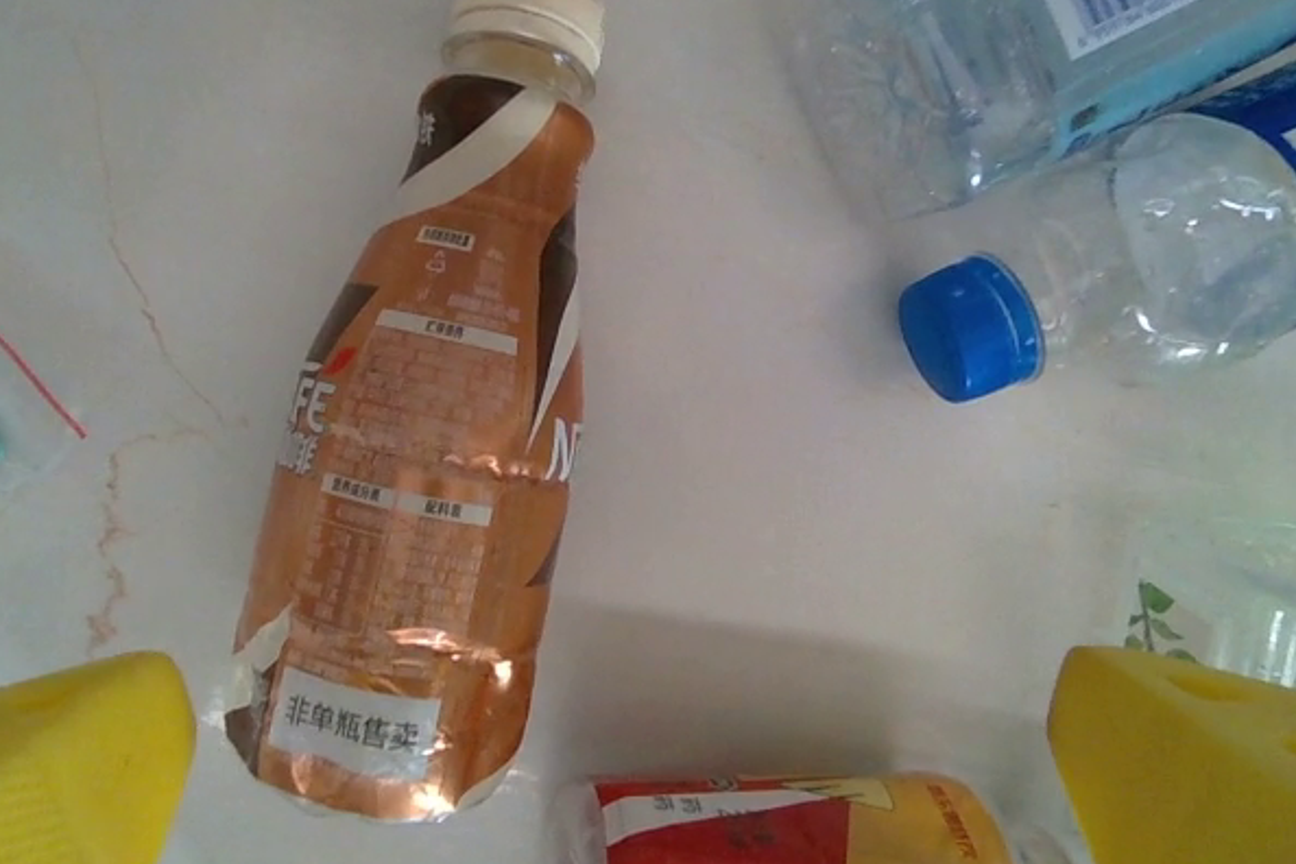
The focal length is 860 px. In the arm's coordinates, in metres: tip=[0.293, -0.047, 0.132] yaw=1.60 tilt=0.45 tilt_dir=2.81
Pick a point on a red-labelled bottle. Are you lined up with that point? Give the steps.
Red-labelled bottle: pixel (799, 836)
Where the gripper would land: (558, 557)
Error right in the picture ≈ 0.048 m
Error up in the picture ≈ -0.061 m
Picture right, in the arm's axes = (cos(yaw), sin(yaw)) = (cos(1.60), sin(1.60)) = (-0.029, 1.000)
Picture up, in the arm's axes = (-sin(yaw), cos(yaw)) = (-1.000, -0.029)
Move = error right × picture right + error up × picture up = 0.048 × (-0.029, 1.000) + (-0.061) × (-1.000, -0.029) = (0.060, 0.050) m
New position = tip + move = (0.293, -0.047) + (0.060, 0.050) = (0.353, 0.003) m
Length of the move = √(0.060² + 0.050²) = 0.078 m
Lined up (within 0.02 m)? 0.078 ≥ 0.02, so no
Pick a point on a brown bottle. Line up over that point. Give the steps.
Brown bottle: pixel (428, 487)
Where the gripper would land: (558, 557)
Error right in the picture ≈ -0.023 m
Error up in the picture ≈ 0.016 m
Picture right, in the arm's axes = (cos(yaw), sin(yaw)) = (cos(1.60), sin(1.60)) = (-0.029, 1.000)
Picture up, in the arm's axes = (-sin(yaw), cos(yaw)) = (-1.000, -0.029)
Move = error right × picture right + error up × picture up = -0.023 × (-0.029, 1.000) + 0.016 × (-1.000, -0.029) = (-0.015, -0.023) m
New position = tip + move = (0.293, -0.047) + (-0.015, -0.023) = (0.278, -0.070) m
Length of the move = √((-0.015)² + (-0.023)²) = 0.027 m
Lined up already (within 0.02 m)? 0.027 ≥ 0.02, so no
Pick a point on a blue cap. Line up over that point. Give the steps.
Blue cap: pixel (969, 330)
Where the gripper would land: (558, 557)
Error right in the picture ≈ 0.090 m
Error up in the picture ≈ 0.040 m
Picture right, in the arm's axes = (cos(yaw), sin(yaw)) = (cos(1.60), sin(1.60)) = (-0.029, 1.000)
Picture up, in the arm's axes = (-sin(yaw), cos(yaw)) = (-1.000, -0.029)
Move = error right × picture right + error up × picture up = 0.090 × (-0.029, 1.000) + 0.040 × (-1.000, -0.029) = (-0.043, 0.089) m
New position = tip + move = (0.293, -0.047) + (-0.043, 0.089) = (0.250, 0.042) m
Length of the move = √((-0.043)² + 0.089²) = 0.099 m
Lined up already (within 0.02 m)? 0.099 ≥ 0.02, so no
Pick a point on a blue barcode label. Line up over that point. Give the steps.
Blue barcode label: pixel (1061, 7)
Where the gripper would land: (558, 557)
Error right in the picture ≈ 0.094 m
Error up in the picture ≈ 0.100 m
Picture right, in the arm's axes = (cos(yaw), sin(yaw)) = (cos(1.60), sin(1.60)) = (-0.029, 1.000)
Picture up, in the arm's axes = (-sin(yaw), cos(yaw)) = (-1.000, -0.029)
Move = error right × picture right + error up × picture up = 0.094 × (-0.029, 1.000) + 0.100 × (-1.000, -0.029) = (-0.103, 0.091) m
New position = tip + move = (0.293, -0.047) + (-0.103, 0.091) = (0.190, 0.044) m
Length of the move = √((-0.103)² + 0.091²) = 0.137 m
Lined up already (within 0.02 m)? 0.137 ≥ 0.02, so no
